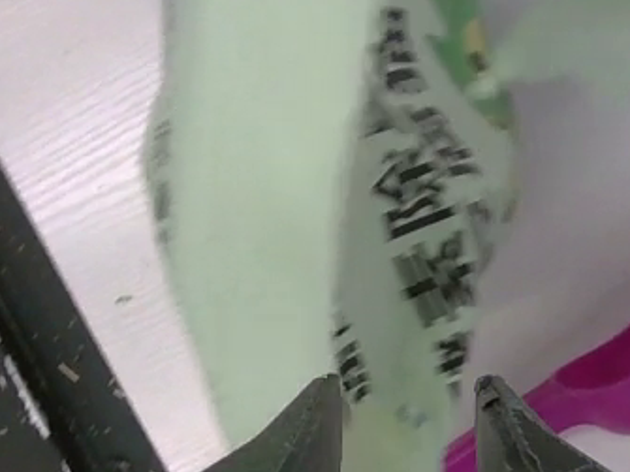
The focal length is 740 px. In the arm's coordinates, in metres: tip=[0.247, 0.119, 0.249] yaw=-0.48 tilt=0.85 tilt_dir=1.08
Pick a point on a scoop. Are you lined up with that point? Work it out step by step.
Scoop: at (629, 386)
Spot straight below the gripper: (404, 321)
Error right in the image ≈ 0.102 m
Error up in the image ≈ -0.027 m
Image right, in the arm's axes = (cos(yaw), sin(yaw)) = (cos(-0.48), sin(-0.48)) = (0.887, -0.462)
Image up, in the arm's axes = (-sin(yaw), cos(yaw)) = (0.462, 0.887)
Move = error right * image right + error up * image up = 0.102 * (0.887, -0.462) + (-0.027) * (0.462, 0.887) = (0.078, -0.071) m
New position = tip + move = (0.247, 0.119) + (0.078, -0.071) = (0.325, 0.048) m
Distance to move = sqrt(0.078^2 + (-0.071)^2) = 0.105 m
Lined up (within 0.02 m)? 0.105 >= 0.02, so no
